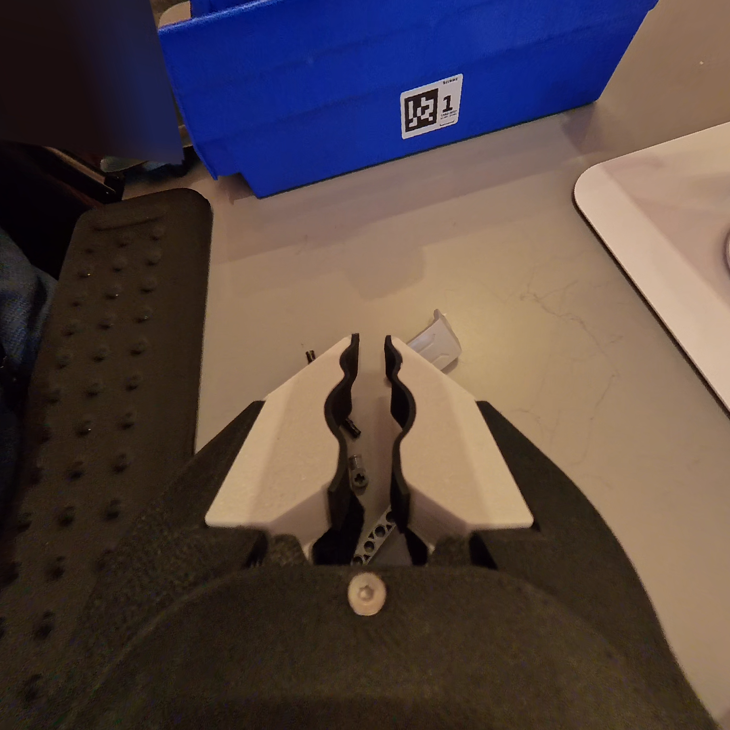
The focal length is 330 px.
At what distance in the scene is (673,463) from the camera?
0.147 metres

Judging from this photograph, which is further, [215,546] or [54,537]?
[54,537]

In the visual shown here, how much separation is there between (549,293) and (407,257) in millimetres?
89

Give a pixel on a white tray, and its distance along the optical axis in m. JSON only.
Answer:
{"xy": [675, 242], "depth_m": 0.185}

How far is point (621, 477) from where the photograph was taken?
0.148 metres

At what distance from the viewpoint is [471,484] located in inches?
2.74

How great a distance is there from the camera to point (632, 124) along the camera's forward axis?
0.227 m

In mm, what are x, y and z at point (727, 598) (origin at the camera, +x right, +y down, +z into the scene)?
(146, 94, 126)

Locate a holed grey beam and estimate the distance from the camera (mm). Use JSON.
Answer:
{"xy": [378, 535], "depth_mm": 152}

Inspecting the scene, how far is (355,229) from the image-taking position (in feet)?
0.753

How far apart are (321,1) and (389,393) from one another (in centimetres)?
19.1

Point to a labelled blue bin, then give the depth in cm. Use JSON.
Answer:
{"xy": [319, 87], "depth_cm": 18.9}

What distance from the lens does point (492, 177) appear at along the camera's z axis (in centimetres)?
22.9

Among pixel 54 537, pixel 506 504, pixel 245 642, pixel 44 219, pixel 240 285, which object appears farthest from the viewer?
pixel 44 219

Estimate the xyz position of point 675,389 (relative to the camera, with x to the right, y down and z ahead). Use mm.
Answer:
(155, 12, 159)

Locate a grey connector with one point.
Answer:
(358,477)

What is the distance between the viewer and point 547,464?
7.4 cm

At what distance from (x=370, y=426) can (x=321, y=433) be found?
0.312 feet

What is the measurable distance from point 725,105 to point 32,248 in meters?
0.517

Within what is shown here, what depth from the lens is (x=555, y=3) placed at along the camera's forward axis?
177 mm

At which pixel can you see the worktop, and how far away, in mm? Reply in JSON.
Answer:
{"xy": [508, 275], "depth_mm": 197}

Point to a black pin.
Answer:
(351,426)

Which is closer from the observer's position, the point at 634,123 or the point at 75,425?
the point at 75,425
